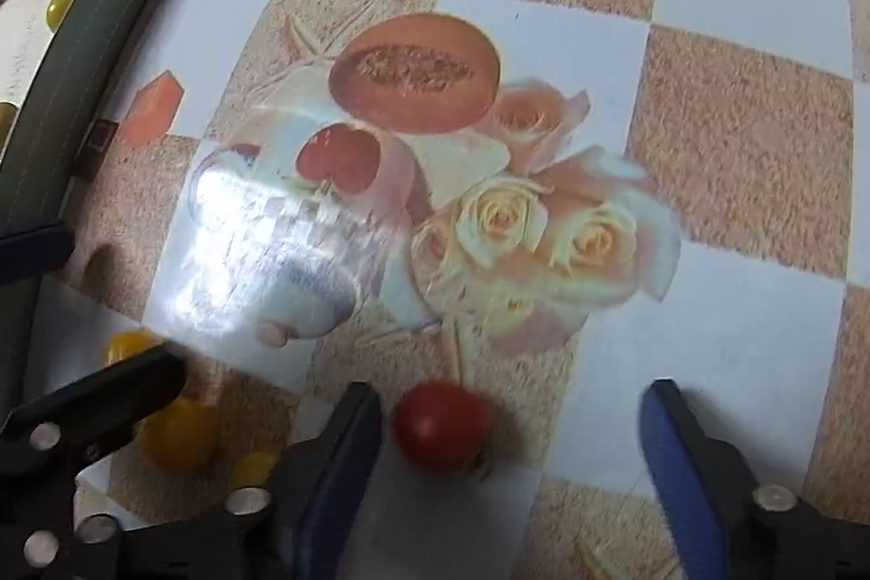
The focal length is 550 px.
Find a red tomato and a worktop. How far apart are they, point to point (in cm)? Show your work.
Red tomato: at (439, 427), depth ≈ 11.1 cm
Worktop: at (744, 146), depth ≈ 13.5 cm
Gap in the image plane ≈ 10.2 cm
Depth gap = 13.5 - 11.1 = 2.4 cm
Straight-line distance = √(gap in the image plane² + depth gap²) = √(10.2² + 2.4²) = 10.5 cm
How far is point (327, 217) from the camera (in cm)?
14.4
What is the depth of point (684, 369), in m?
0.12
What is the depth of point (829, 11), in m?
0.14
